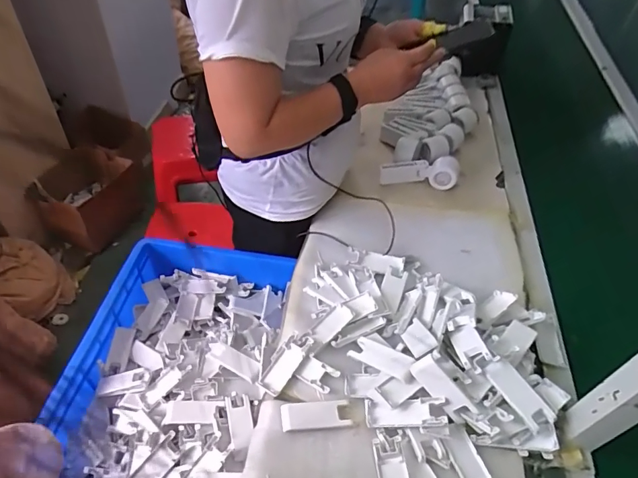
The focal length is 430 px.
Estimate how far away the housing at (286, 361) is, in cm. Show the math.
Opposite edges: (307, 332), (266, 392)
Physical span: about 11.3 cm
Span in the image = sqrt((307 - 266)^2 + (392 - 332)^2) = 73 px
Depth = focal length * physical span / span in the image = 430 * 11.3 / 73 = 66.6 cm
